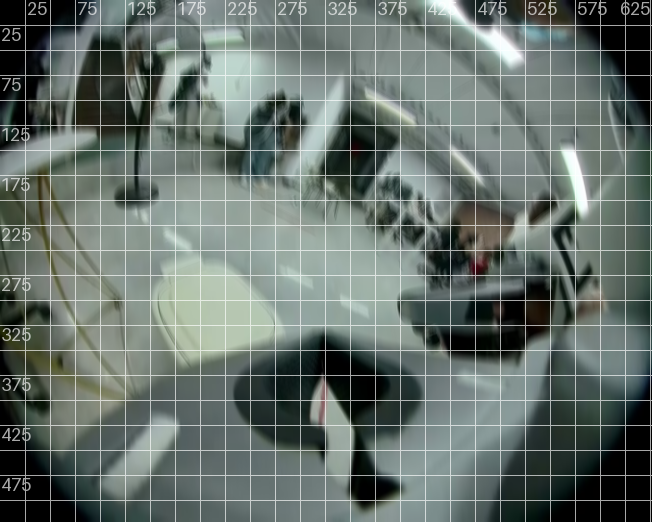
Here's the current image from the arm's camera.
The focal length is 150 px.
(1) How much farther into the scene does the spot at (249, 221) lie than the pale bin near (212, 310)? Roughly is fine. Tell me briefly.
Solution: It's 1.0 metres farther away.
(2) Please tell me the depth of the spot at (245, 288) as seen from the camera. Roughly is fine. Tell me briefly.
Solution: Maybe 0.3 metres.
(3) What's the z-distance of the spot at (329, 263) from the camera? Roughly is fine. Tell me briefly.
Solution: I'd say 1.4 metres.
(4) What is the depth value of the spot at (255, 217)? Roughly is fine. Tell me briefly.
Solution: Roughly 1.4 metres.
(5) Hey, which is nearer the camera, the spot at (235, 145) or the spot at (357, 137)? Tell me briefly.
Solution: The spot at (235, 145) is closer to the camera.
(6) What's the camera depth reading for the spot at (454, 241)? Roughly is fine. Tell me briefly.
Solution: 2.3 metres.
